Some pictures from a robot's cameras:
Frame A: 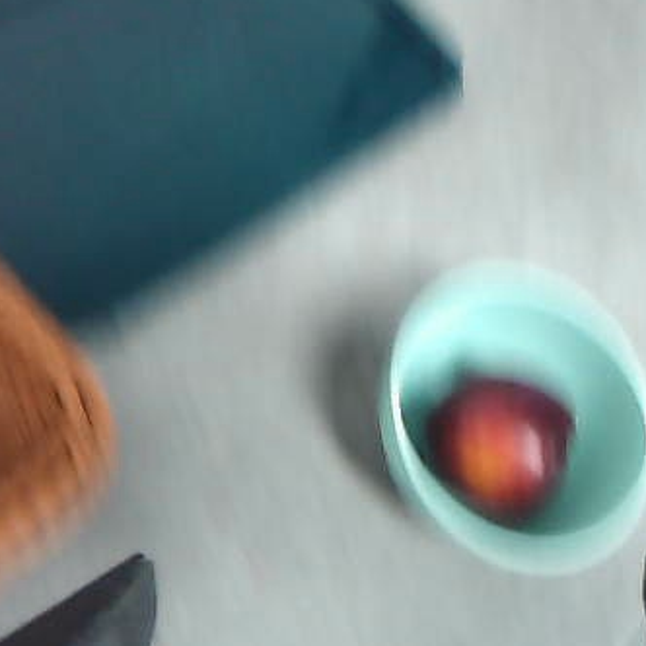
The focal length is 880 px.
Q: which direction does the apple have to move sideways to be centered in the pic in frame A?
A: Left
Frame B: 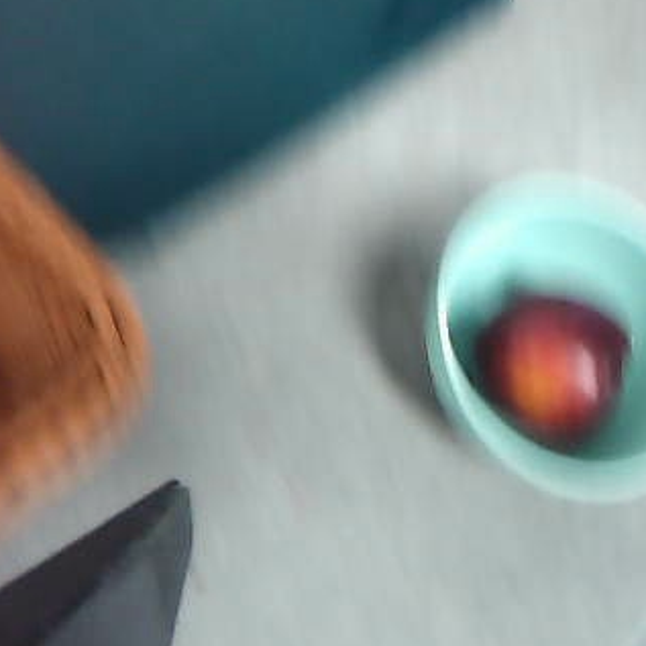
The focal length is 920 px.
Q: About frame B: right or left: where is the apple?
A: Right
